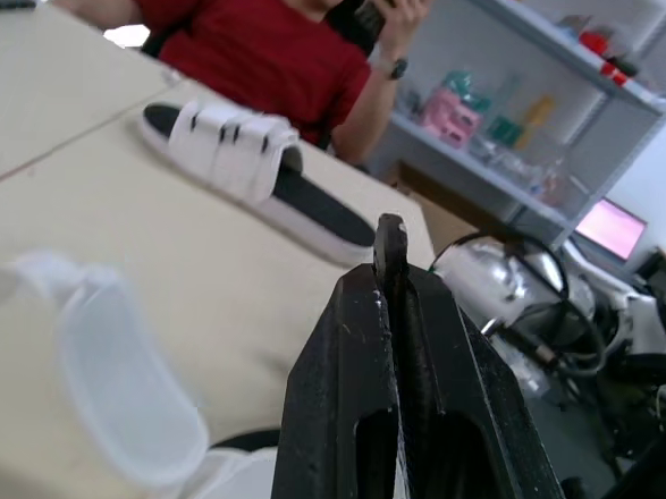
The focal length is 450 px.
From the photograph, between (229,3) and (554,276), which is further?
(229,3)

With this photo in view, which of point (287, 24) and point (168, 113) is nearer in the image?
point (168, 113)

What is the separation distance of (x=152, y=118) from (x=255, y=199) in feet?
0.409

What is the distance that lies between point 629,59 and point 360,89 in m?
0.893

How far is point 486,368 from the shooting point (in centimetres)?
6.8

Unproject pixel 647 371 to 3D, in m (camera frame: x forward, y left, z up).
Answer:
(0.336, -0.243, -0.094)

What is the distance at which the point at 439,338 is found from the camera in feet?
0.221

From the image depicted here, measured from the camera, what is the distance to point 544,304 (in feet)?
0.952

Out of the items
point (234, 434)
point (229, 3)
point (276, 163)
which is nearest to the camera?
point (234, 434)

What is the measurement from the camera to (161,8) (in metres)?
0.907

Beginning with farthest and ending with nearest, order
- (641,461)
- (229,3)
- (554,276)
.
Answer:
(229,3)
(641,461)
(554,276)

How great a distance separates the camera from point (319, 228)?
1.370 feet

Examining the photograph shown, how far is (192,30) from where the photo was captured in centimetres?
92.2

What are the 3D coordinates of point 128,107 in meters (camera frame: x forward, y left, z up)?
(0.466, 0.212, 0.148)

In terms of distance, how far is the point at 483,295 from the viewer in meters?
0.221

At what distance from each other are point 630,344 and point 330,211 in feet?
0.932

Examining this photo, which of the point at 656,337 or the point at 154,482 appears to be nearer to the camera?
the point at 154,482

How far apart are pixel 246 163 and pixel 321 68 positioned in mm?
646

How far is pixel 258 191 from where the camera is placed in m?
0.411

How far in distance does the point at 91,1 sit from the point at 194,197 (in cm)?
66.4

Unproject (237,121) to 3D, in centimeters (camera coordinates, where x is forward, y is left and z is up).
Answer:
(40.7, 8.6, 11.6)

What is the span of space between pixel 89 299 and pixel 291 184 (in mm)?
323

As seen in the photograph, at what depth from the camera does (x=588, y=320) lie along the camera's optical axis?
30.8cm
